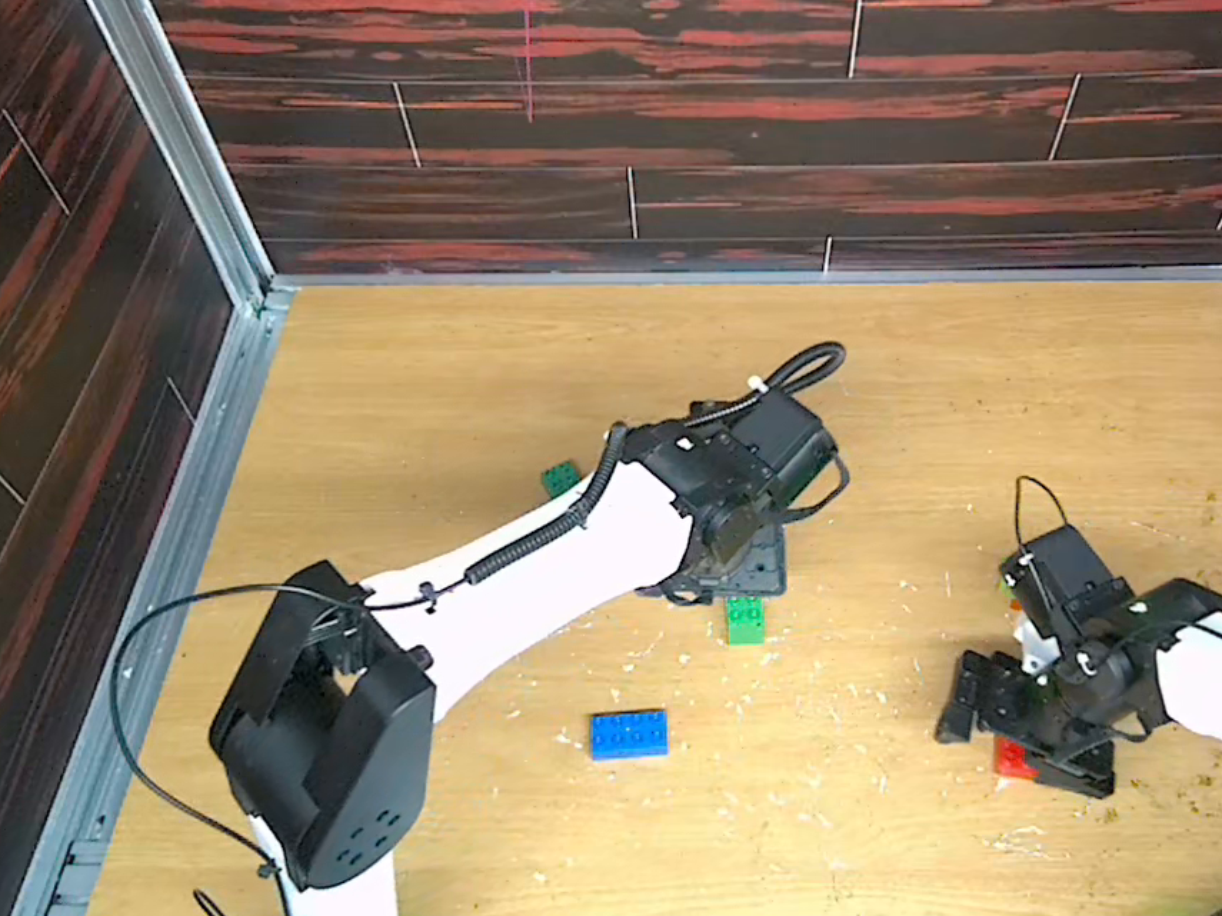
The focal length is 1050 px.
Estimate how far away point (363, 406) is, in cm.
112.0
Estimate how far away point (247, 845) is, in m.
0.516
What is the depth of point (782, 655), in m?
0.933
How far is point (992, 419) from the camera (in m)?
1.104
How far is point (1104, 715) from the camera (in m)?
0.708
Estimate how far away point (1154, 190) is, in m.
1.170
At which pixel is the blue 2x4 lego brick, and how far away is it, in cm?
(636, 735), 86.9 cm
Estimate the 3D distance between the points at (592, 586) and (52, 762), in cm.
64.4
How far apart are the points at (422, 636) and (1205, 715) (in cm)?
43.3
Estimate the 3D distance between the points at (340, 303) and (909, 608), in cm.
72.4
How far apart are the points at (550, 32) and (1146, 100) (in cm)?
60.1
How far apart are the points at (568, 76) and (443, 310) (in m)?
0.328
